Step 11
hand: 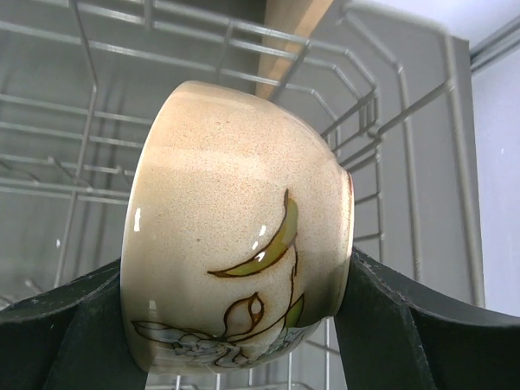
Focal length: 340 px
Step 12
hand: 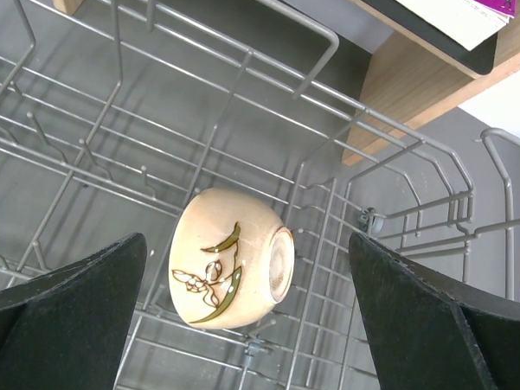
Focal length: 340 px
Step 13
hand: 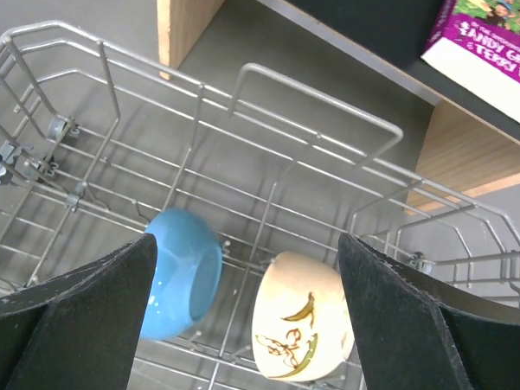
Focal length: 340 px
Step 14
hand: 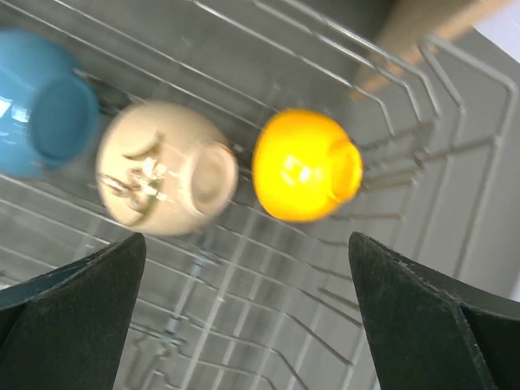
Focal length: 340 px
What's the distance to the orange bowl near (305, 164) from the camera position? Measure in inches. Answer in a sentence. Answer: Relative to the camera, the orange bowl near (305, 164) sits at a depth of 11.2 in.
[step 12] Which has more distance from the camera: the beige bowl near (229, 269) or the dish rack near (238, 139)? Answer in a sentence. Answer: In terms of distance to the camera, between the dish rack near (238, 139) and the beige bowl near (229, 269) the larger belongs to the dish rack.
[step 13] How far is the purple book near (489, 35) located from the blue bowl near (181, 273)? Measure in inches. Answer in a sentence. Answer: In the real scene, the purple book near (489, 35) and the blue bowl near (181, 273) are separated by 11.8 in, point to point.
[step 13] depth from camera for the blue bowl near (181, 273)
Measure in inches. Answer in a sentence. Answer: Relative to the camera, the blue bowl near (181, 273) sits at a depth of 10.3 in.
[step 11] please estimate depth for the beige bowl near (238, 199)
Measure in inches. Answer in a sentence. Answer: The beige bowl near (238, 199) sits 3.6 in from the camera.
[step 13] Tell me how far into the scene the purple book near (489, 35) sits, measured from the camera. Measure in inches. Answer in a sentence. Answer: The purple book near (489, 35) appears at a camera distance of 10.3 in.
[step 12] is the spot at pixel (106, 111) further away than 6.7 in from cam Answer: Yes.
